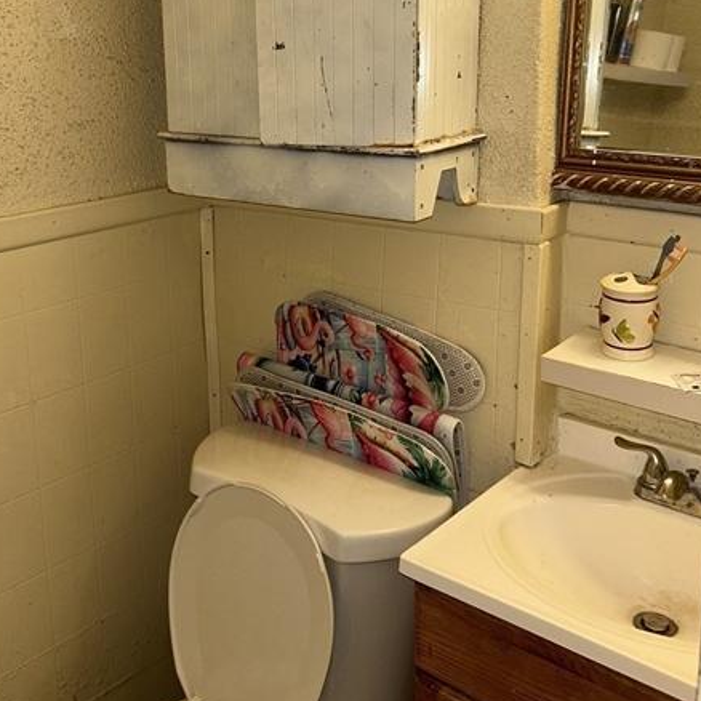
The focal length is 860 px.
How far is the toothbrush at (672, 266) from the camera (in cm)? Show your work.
Edge pixels: (686, 246), (654, 283)
True size parallel to the image plane ≈ 6.7 cm
Size in pixels = sqrt((686 - 654)^2 + (283 - 246)^2) = 49 px
Distance = focal length * true size / size in pixels = 860 * 6.7 / 49 = 117.6 cm
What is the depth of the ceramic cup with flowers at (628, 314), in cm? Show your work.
Edge pixels: (628, 271), (628, 357)
True size parallel to the image plane ≈ 11.9 cm
Size in pixels = 357 - 271 = 86 px
Distance = focal length * true size / size in pixels = 860 * 11.9 / 86 = 119.0 cm
